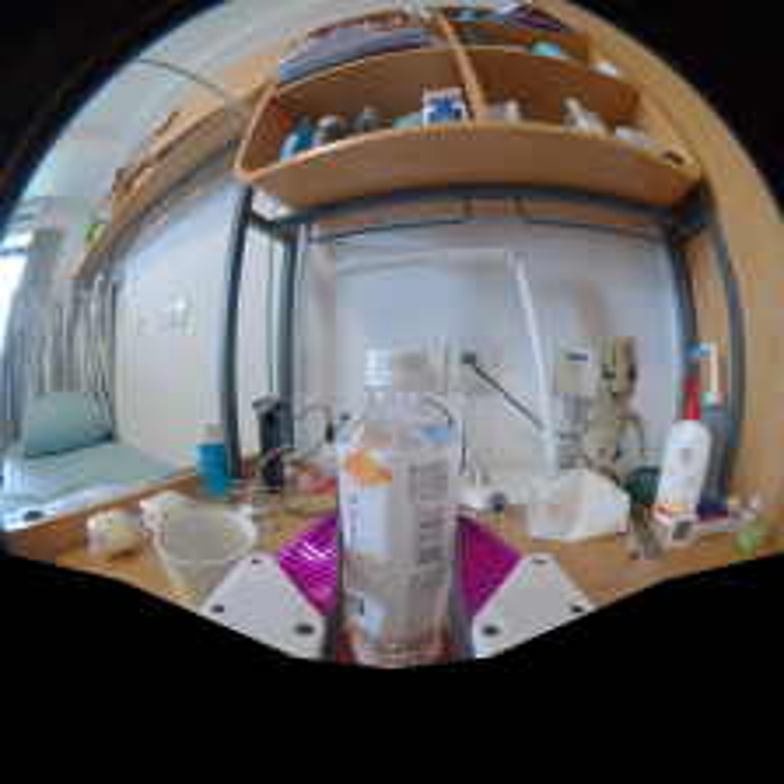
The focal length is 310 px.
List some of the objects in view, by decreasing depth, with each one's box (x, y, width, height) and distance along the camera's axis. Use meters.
1. blue bottle: [196, 424, 35, 76], 0.371 m
2. robot figurine: [570, 340, 78, 146], 0.325 m
3. white tissue pack: [525, 469, 105, 73], 0.296 m
4. wrapped bread roll: [140, 490, 56, 38], 0.271 m
5. white paper cup: [154, 511, 102, 98], 0.196 m

